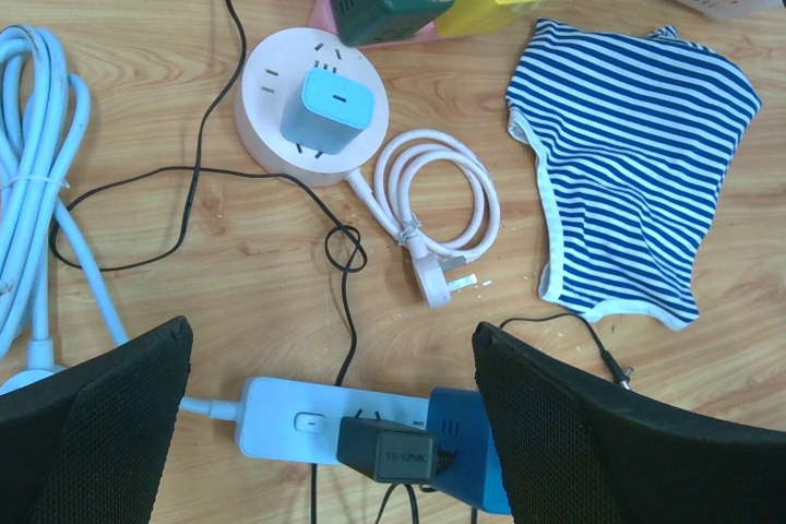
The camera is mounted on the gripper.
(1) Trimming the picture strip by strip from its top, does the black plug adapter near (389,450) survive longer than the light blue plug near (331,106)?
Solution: Yes.
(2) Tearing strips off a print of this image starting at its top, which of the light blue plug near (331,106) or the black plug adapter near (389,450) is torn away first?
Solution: The light blue plug.
